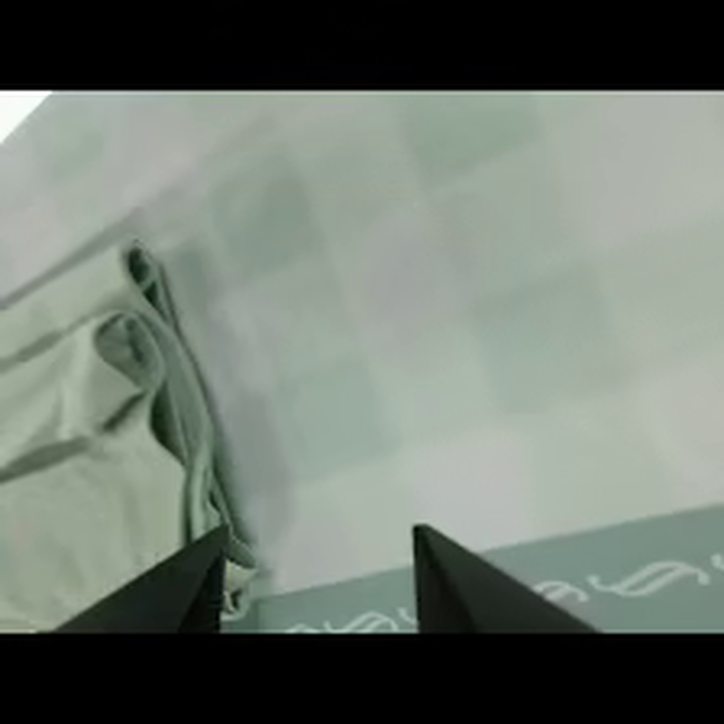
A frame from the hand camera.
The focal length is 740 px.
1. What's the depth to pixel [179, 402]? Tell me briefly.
Estimated at 12.5 inches.
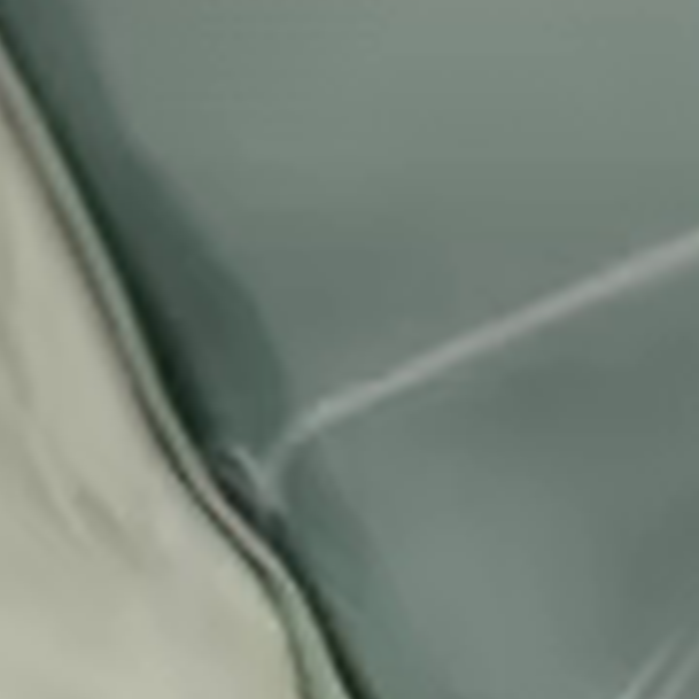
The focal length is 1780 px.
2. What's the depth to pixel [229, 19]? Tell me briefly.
Estimated at 7.3 inches.
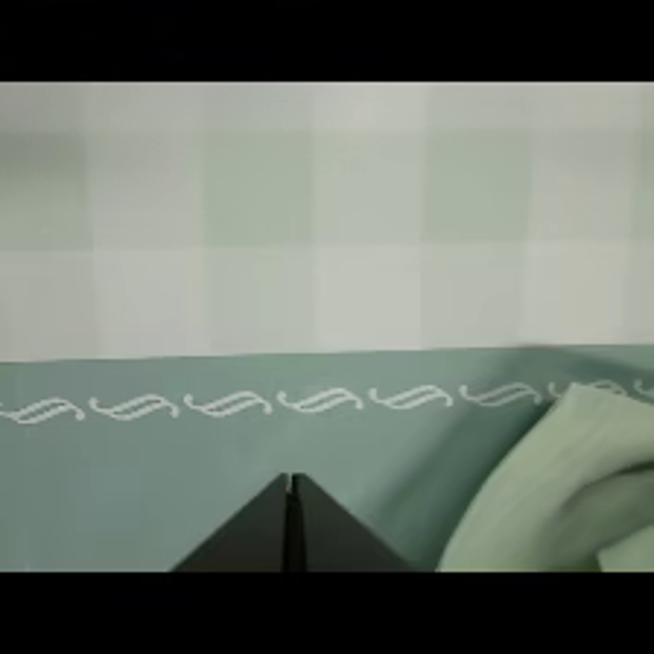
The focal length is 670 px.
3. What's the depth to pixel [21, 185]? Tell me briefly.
Estimated at 9.6 inches.
